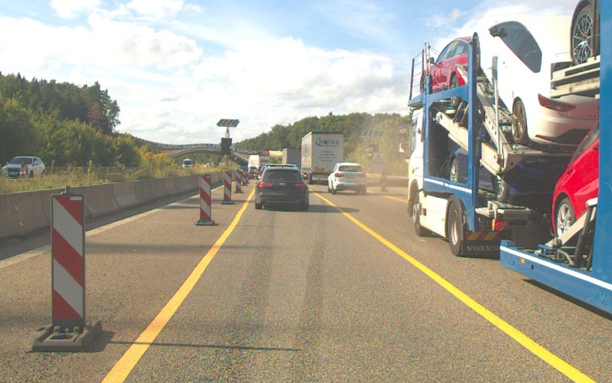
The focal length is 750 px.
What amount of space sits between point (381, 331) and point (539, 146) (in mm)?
4944

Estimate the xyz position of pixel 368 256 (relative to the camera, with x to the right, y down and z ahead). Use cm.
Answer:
(106, 106, 1282)

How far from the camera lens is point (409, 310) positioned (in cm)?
813

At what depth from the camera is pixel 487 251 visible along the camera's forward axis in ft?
41.2

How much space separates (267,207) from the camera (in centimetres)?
2667

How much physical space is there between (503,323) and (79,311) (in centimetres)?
405

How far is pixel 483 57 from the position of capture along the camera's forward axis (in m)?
11.8

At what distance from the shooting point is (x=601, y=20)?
7.95 m

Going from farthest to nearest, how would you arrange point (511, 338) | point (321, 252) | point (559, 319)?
point (321, 252) > point (559, 319) > point (511, 338)

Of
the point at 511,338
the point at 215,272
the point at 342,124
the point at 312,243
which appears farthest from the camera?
the point at 342,124

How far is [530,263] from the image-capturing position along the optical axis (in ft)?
31.8

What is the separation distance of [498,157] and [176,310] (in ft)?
19.7

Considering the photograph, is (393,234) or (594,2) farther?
(393,234)

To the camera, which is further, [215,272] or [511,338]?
[215,272]

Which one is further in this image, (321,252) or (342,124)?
(342,124)

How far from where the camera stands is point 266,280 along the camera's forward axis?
9884mm

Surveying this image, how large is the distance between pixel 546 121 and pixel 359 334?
4946mm

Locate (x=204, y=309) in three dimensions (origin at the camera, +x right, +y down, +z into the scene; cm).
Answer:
(-106, 117, 796)

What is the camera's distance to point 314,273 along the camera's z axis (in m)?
10.7

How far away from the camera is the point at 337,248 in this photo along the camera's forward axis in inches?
548

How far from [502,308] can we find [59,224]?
4705 mm

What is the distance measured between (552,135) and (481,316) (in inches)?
142

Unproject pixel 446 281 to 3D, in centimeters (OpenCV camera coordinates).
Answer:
(191, 116, 1028)
